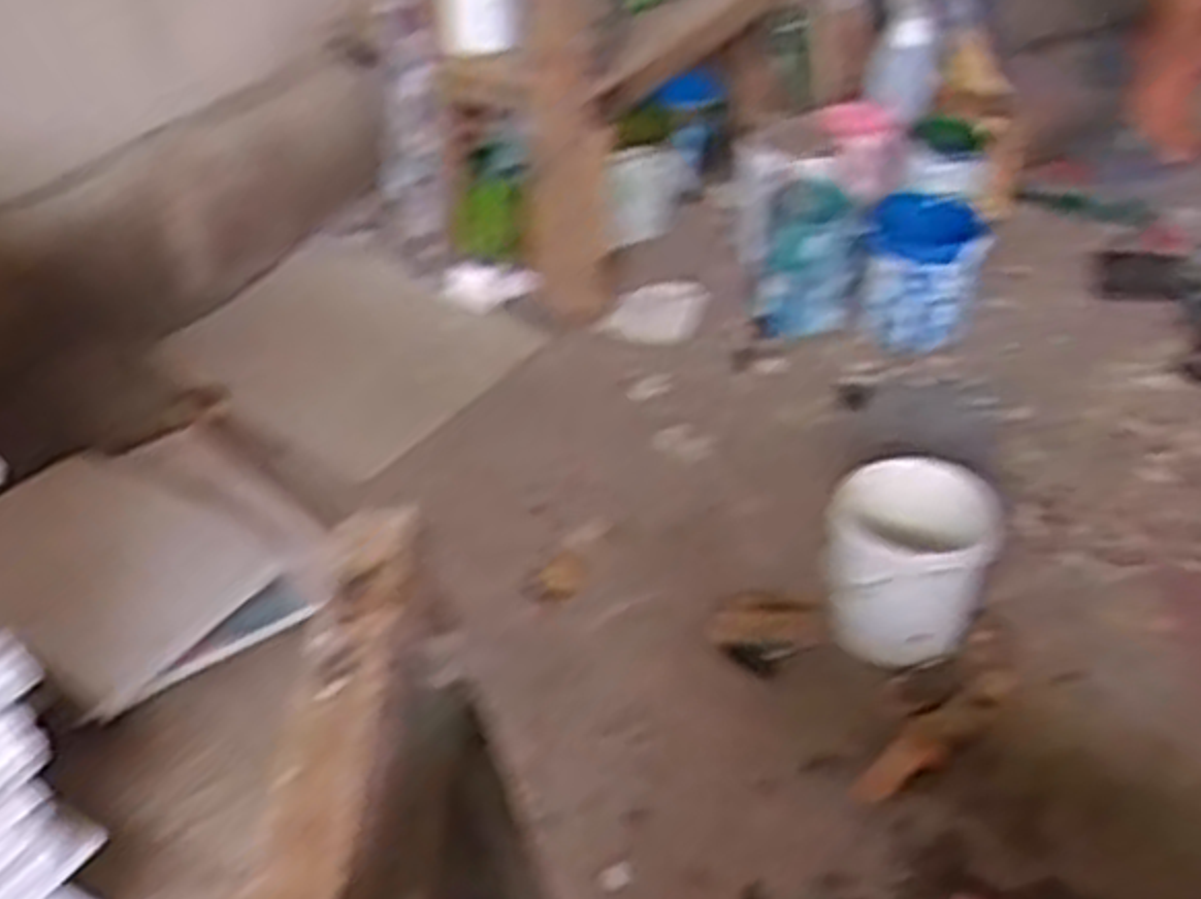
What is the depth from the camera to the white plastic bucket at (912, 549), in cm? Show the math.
Edges: (912, 455), (912, 667)
True span across the view ≈ 17.2 cm
Apparent span = 667 − 455 = 212 px
Focal length ≈ 1400 px
Depth = focal length × true span / apparent span = 1400 × 17.2 / 212 = 113.6 cm
